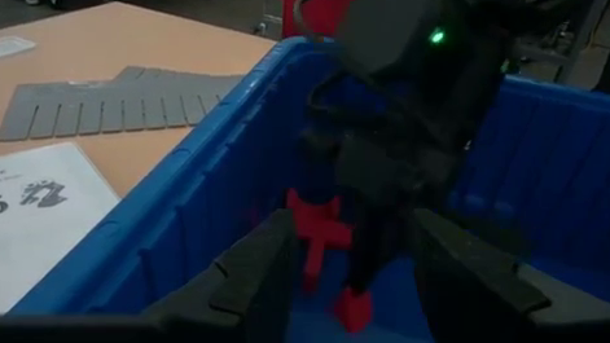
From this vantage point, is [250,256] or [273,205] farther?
[273,205]

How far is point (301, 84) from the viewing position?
415 millimetres

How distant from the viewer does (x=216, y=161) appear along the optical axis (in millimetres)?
262

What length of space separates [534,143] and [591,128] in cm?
4.6

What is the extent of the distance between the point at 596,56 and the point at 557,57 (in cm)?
166.7

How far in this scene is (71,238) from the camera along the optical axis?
0.43 metres

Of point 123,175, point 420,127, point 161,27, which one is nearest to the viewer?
point 420,127

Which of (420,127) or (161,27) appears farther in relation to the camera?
(161,27)

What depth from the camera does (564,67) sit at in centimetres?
234.9

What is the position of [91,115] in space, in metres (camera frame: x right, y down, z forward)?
(-0.341, -0.089, 0.672)

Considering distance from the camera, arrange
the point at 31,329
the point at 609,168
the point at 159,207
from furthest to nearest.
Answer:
the point at 609,168
the point at 159,207
the point at 31,329

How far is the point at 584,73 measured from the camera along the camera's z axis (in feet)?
10.39

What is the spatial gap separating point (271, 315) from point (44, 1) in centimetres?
400.3

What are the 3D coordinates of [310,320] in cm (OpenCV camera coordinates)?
(0.5, 13.5, 38.7)

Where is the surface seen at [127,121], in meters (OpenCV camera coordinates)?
(-0.282, -0.081, 0.668)

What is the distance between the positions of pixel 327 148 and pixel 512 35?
0.15 metres

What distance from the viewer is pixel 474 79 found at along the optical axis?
0.26m

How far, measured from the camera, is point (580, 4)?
25.9 centimetres

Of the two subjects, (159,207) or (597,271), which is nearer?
(159,207)

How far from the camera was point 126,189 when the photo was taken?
534 mm

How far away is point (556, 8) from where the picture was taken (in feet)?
0.80

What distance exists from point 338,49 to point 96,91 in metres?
0.63

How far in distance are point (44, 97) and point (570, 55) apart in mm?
2585
